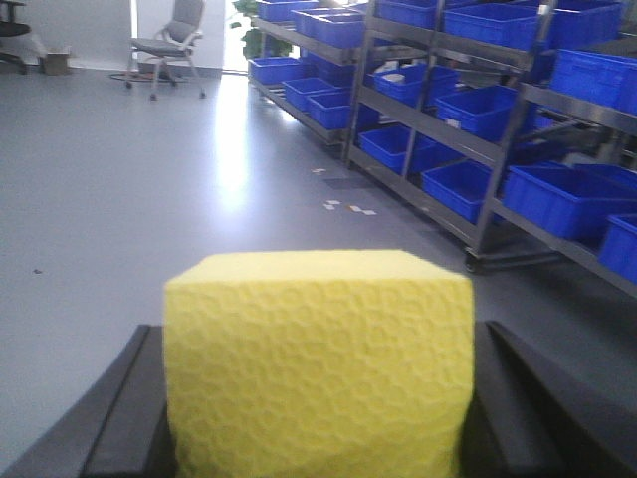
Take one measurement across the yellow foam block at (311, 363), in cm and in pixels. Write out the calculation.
Physical size: about 5.2 cm
Endpoints: (164, 363), (473, 363)
Size in pixels = 473 - 164 = 309 px
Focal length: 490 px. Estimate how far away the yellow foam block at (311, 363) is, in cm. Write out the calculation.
Depth = focal length * physical size / size in pixels = 490 * 5.2 / 309 = 8.2 cm
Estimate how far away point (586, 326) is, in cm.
202.6
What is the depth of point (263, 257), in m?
0.10
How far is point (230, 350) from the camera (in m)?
0.08
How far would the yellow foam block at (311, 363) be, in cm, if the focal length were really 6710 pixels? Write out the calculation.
Depth = focal length * physical size / size in pixels = 6710 * 5.2 / 309 = 112.9 cm
